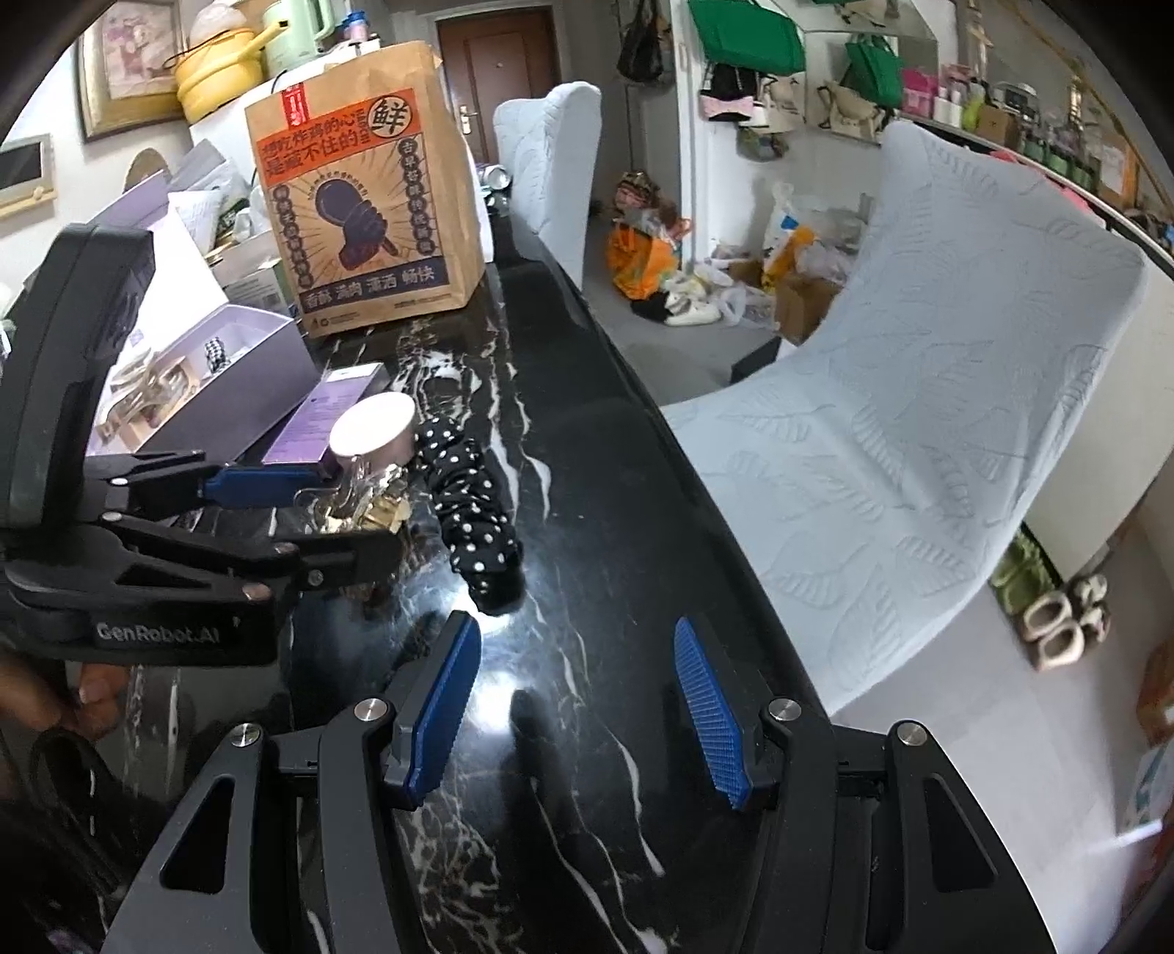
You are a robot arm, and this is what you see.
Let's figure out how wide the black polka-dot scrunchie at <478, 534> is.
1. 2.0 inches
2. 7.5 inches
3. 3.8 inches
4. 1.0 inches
4.
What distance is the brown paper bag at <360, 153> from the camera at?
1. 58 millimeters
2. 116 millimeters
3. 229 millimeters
3.
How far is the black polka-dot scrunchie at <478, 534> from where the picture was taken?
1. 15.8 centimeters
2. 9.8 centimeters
1.
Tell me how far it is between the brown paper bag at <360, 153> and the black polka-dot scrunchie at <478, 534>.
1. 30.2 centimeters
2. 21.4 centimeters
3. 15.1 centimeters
1.
